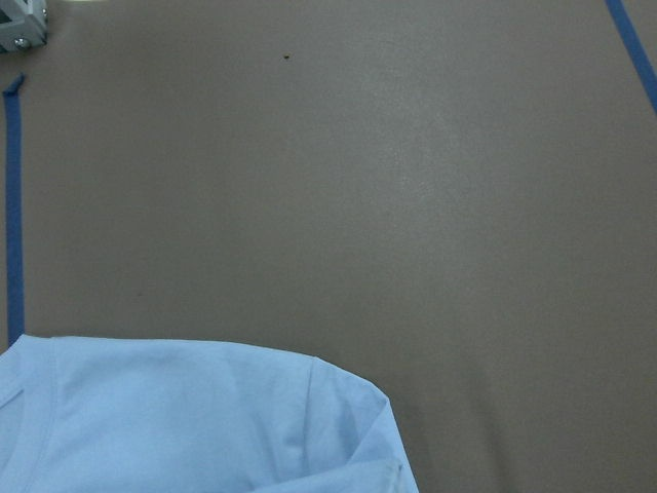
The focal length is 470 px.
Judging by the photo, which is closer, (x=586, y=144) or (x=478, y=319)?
(x=478, y=319)

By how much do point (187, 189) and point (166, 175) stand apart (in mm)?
17

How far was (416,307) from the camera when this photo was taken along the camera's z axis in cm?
26.3

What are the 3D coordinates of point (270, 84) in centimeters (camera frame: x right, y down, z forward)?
(-3.9, -10.4, 30.9)

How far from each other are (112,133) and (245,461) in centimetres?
21.7

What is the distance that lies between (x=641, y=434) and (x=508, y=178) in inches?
5.93

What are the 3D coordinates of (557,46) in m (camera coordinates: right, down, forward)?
(0.146, -0.127, 0.303)

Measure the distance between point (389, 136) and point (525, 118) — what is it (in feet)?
0.273

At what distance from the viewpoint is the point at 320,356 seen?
25.9cm

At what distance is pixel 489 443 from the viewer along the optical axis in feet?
0.792

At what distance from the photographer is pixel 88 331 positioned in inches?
10.69

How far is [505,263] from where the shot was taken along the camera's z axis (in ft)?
0.875

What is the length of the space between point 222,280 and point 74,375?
9.6 cm

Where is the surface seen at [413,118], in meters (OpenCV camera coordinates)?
(0.052, -0.079, 0.296)

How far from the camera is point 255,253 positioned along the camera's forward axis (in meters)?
0.278

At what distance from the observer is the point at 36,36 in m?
0.320

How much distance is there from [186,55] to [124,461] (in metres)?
0.252

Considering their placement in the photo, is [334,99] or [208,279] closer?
[208,279]

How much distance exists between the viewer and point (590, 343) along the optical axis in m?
0.252

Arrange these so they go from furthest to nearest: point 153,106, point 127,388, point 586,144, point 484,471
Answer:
point 153,106 → point 586,144 → point 127,388 → point 484,471

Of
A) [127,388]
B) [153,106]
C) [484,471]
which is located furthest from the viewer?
[153,106]

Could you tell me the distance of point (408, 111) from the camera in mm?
297

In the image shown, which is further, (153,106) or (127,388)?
(153,106)
